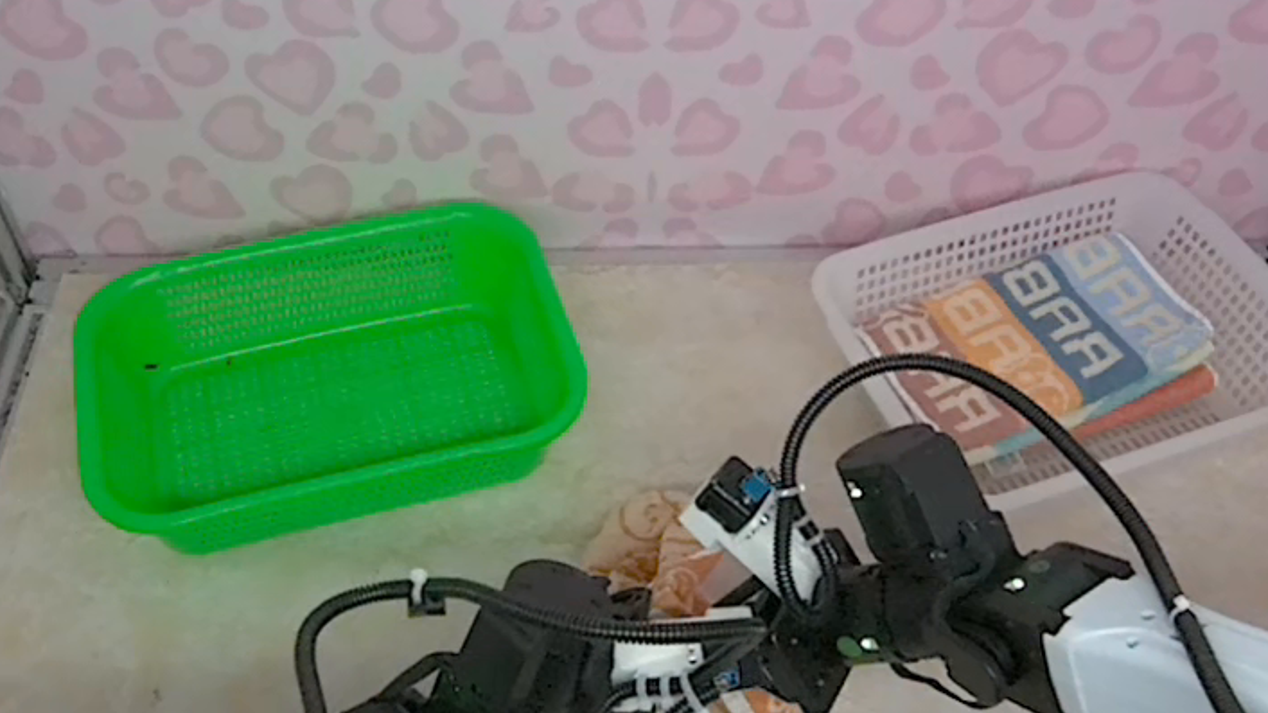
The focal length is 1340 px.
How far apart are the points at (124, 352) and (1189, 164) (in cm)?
93.9
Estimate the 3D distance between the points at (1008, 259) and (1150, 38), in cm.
20.9
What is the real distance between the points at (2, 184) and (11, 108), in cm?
9.2
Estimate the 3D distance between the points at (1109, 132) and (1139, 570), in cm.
64.1
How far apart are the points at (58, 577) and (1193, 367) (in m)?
0.914
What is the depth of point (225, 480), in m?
1.075
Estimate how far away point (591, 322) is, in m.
1.193
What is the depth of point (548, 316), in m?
1.072
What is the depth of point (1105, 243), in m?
1.147
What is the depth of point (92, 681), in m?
0.969
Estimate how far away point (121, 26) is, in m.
1.075
